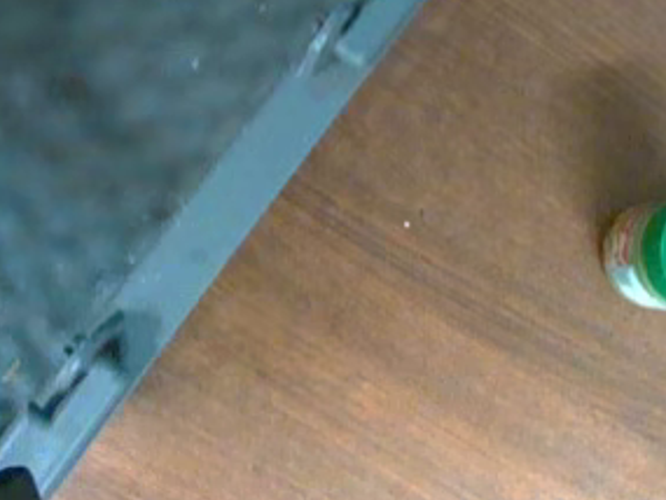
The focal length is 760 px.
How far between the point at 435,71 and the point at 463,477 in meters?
0.252

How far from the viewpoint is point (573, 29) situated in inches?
18.67

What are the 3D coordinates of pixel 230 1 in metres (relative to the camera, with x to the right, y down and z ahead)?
(-0.060, -0.150, 0.464)

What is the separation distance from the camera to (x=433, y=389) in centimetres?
46.2

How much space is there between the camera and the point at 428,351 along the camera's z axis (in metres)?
0.463

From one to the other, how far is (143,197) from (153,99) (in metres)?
0.058

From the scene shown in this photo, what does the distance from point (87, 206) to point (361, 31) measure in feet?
0.897

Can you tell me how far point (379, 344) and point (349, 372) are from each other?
2.5 centimetres

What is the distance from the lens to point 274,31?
18.29 inches

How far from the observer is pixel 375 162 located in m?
0.466

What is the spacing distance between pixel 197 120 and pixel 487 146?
177 millimetres

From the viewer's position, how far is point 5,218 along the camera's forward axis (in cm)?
45.6

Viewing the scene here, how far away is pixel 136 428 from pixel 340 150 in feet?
0.661

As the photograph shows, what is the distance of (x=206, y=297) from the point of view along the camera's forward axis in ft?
1.512

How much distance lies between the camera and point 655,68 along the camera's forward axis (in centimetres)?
47.5

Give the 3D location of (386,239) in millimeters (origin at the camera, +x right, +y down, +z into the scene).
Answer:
(34, -7, 465)

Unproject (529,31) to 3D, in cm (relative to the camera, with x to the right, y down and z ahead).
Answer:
(12.6, -14.0, 47.3)

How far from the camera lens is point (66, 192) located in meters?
0.458
